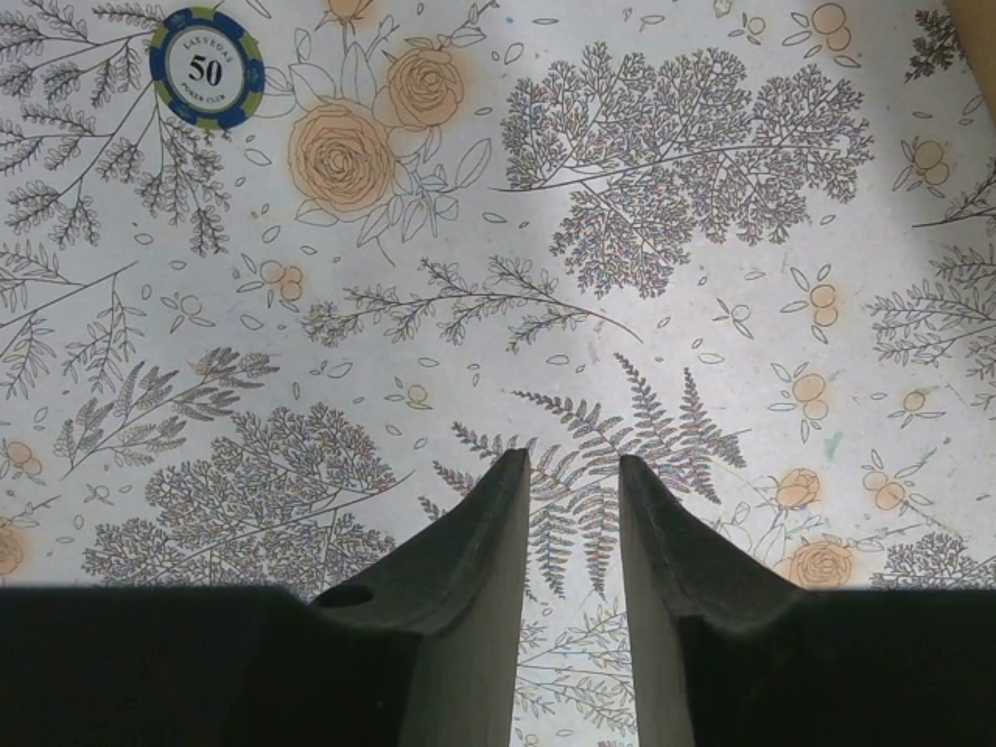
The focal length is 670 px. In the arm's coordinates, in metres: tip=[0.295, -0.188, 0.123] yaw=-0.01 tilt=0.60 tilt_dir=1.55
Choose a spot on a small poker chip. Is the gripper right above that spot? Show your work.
Small poker chip: pixel (206, 58)
Spot straight below the gripper: (580, 348)
Gap right in the picture ≈ -0.131 m
Gap up in the picture ≈ 0.106 m
Picture right, in the arm's axes = (cos(yaw), sin(yaw)) = (cos(-0.01), sin(-0.01)) = (1.000, -0.010)
Picture up, in the arm's axes = (-sin(yaw), cos(yaw)) = (0.010, 1.000)
Move = gap right * picture right + gap up * picture up = -0.131 * (1.000, -0.010) + 0.106 * (0.010, 1.000) = (-0.130, 0.107) m
Goal = tip + move = (0.295, -0.188) + (-0.130, 0.107) = (0.165, -0.081) m
Length of the move = sqrt((-0.130)^2 + 0.107^2) = 0.168 m
Lined up (within 0.02 m)? 0.168 >= 0.02, so no
